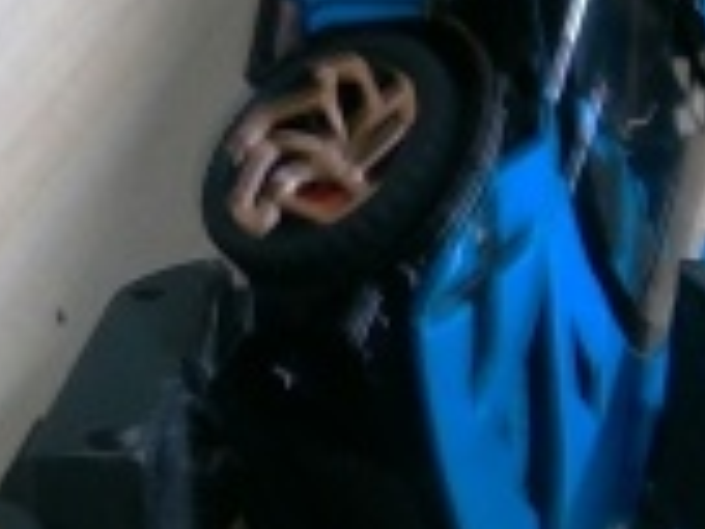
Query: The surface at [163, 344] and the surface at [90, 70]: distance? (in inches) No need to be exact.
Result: 3
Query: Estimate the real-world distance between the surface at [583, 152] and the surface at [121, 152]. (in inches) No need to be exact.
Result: 3
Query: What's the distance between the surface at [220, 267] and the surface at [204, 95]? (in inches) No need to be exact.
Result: 2
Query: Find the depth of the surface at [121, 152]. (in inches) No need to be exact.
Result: 5
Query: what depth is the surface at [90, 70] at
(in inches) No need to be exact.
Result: 6
